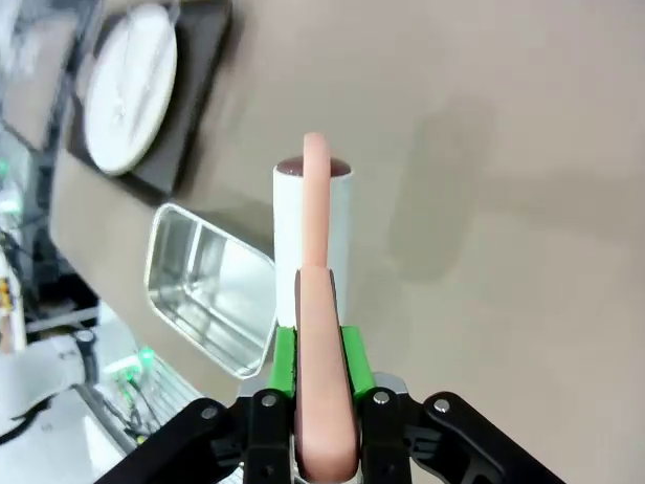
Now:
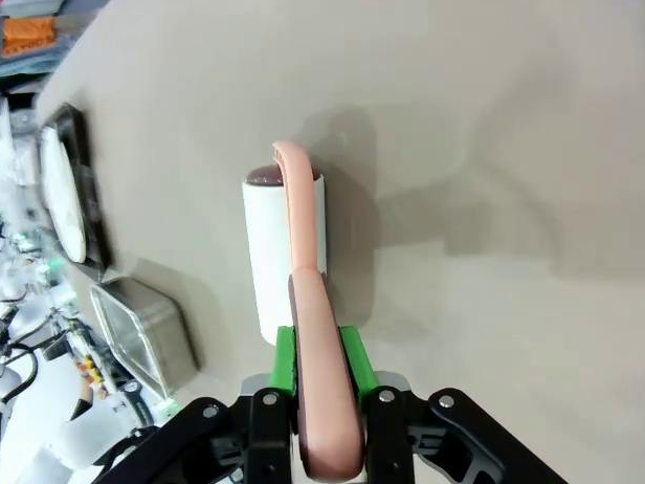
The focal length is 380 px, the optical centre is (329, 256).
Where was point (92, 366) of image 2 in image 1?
[6, 290]
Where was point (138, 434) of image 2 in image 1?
[74, 391]
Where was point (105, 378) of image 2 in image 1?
[15, 308]
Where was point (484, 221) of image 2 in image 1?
out of view
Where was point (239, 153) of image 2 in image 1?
[525, 164]
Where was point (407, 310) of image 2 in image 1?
[617, 338]
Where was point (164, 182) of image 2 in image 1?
[380, 141]
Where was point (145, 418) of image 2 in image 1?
[90, 375]
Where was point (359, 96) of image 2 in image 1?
out of view
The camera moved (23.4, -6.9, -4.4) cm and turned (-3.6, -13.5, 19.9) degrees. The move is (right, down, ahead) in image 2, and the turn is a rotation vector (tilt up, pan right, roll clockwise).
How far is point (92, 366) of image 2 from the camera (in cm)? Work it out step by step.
In image 1: (6, 290)
Lens distortion: too large to triangulate
Estimated depth ≈ 188.9 cm
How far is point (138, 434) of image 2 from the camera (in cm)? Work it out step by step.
In image 1: (74, 391)
Lens distortion: too large to triangulate
Estimated depth ≈ 82.2 cm
